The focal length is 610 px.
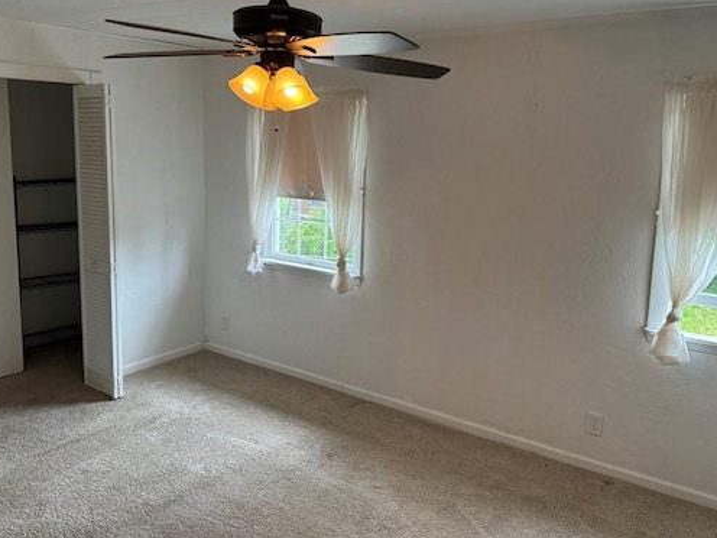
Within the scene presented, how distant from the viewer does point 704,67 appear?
2874mm

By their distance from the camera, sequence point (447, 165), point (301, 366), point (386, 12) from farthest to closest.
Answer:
point (301, 366)
point (447, 165)
point (386, 12)

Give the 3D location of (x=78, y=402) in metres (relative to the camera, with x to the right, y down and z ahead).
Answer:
(-1.86, 0.89, 4.06)

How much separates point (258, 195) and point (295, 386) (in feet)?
4.68

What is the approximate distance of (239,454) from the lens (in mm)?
3485

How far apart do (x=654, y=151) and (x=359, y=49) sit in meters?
1.84

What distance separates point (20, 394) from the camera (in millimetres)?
4160

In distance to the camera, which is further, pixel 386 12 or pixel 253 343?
pixel 253 343

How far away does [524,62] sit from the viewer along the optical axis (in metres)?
3.34

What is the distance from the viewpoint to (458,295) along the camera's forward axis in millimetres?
3755

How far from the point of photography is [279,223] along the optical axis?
4655 mm

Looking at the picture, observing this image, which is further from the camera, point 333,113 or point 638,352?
point 333,113

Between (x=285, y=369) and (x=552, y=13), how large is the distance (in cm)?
306

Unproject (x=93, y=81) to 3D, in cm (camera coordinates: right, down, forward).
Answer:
(-179, -127, 403)

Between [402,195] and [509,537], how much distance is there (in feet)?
6.58

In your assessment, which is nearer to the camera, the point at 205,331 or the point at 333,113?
the point at 333,113

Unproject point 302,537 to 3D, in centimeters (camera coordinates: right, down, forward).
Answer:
(-25, 120, 278)

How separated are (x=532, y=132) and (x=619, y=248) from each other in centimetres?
77

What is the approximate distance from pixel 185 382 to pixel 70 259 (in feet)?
5.84

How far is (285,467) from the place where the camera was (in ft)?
11.1

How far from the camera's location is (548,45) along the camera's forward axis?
325cm

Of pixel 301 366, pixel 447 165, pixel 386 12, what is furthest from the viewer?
pixel 301 366

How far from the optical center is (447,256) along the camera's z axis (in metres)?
3.75
